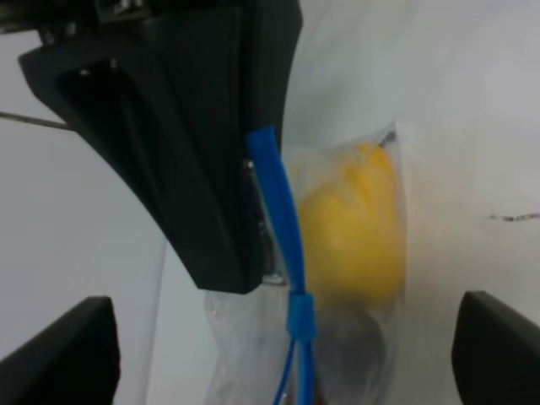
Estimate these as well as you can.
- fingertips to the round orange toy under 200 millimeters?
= Yep.
